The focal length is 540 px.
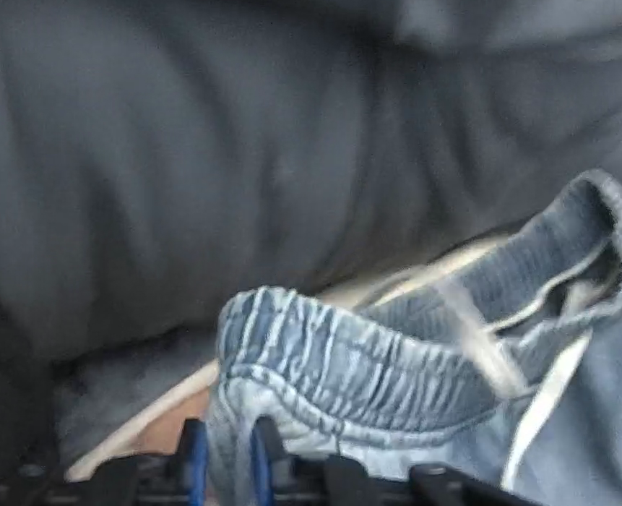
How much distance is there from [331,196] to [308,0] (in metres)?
0.123

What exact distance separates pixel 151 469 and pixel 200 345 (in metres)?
0.210

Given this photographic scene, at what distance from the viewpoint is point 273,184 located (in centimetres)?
27.9

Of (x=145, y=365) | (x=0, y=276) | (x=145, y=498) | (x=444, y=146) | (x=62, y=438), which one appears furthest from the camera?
(x=444, y=146)

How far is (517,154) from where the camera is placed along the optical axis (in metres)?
0.399

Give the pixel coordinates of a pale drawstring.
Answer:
(541, 410)

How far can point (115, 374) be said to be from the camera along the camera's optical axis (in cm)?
27.2

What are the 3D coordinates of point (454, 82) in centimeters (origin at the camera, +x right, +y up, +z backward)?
(9.1, 10.6, -31.4)

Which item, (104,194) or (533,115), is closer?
(104,194)

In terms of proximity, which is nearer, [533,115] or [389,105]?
[389,105]

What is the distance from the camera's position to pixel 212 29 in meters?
0.207

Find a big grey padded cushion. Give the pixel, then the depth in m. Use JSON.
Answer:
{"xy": [158, 85], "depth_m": 0.206}

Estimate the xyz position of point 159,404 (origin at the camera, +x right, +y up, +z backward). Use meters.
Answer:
(-0.081, -0.082, -0.273)

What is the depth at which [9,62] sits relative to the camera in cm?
16.1

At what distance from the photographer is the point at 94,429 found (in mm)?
249

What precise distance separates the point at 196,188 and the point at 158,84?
0.057 meters

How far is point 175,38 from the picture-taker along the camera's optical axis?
0.655 ft

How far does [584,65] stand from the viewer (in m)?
0.351

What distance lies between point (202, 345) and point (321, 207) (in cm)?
10.6
